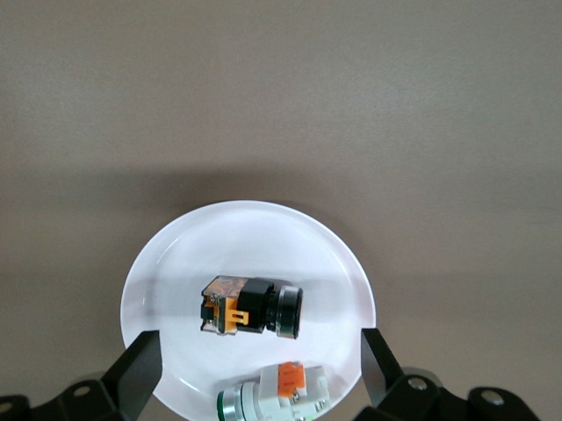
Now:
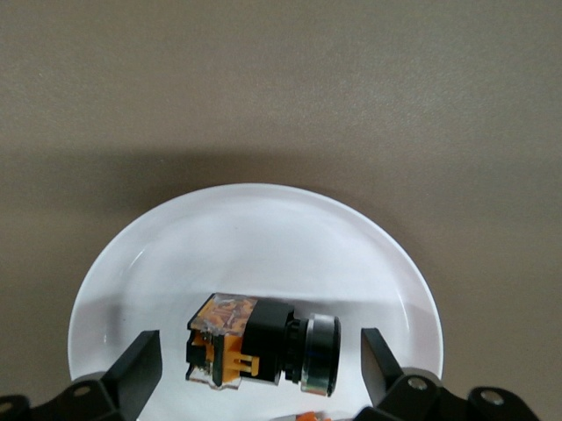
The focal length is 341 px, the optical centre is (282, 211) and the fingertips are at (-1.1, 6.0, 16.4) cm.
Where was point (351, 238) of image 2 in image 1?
[312, 235]
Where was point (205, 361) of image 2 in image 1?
[213, 317]
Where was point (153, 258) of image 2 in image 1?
[176, 252]
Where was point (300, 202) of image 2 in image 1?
[278, 212]
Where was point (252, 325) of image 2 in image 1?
[244, 292]
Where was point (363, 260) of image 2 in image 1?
[320, 250]
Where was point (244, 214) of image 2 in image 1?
[238, 220]
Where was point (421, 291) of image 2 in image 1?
[359, 271]
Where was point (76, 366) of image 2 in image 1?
[125, 327]
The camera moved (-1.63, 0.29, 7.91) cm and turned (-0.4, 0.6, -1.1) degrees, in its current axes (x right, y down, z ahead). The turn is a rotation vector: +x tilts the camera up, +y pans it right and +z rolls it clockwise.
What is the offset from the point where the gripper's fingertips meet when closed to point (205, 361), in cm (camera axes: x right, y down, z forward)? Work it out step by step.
In image 1: (213, 317)
Lens distortion: small
Without the rotation = (213, 317) rotated by (0.4, -0.6, 1.1) degrees = (207, 313)
Shift in y = 313 - 361 = -48 px
Pixels from centre = 313 - 211 = 102 px
Depth = (focal length * move down - pixels from centre * move ahead) / shift = (341 * 0.29 - 102 * 7.91) / (-48) = (98.89 - 806.82) / (-48) = -707.93 / (-48) = 14.7 cm
Right of the camera = (x - centre x) * depth / focal length = (205 - 282) * 14.7 / 341 = -3.3 cm
Down from the camera = (y - centre y) * depth / focal length = (361 - 211) * 14.7 / 341 = 6.5 cm
From the fingertips = (right, down, depth) - fingertips = (-3.3, 6.5, 14.7) - (-1.1, 6.0, 16.4) = (-2.2, 0.5, -1.7) cm
Is that point where the fingertips would close? maybe
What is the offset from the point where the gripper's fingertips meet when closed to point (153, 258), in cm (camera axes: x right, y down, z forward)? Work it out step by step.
In image 1: (176, 252)
Lens distortion: small
Without the rotation = (176, 252) rotated by (0.4, -0.6, 1.1) degrees = (171, 248)
Shift in x = 171 - 153 = 18 px
Pixels from centre = 171 - 282 = -111 px
Depth = (focal length * move right - pixels from centre * move ahead) / shift = (341 * (-1.63) - (-111) * 7.91) / 18 = (-555.83 - (-878.01)) / 18 = 322.18 / 18 = 17.9 cm
Right of the camera = (x - centre x) * depth / focal length = (153 - 282) * 17.9 / 341 = -6.8 cm
Down from the camera = (y - centre y) * depth / focal length = (258 - 211) * 17.9 / 341 = 2.5 cm
From the fingertips = (right, down, depth) - fingertips = (-6.8, 2.5, 17.9) - (-1.1, 6.0, 16.4) = (-5.7, -3.5, 1.5) cm
Is that point where the fingertips would close? no
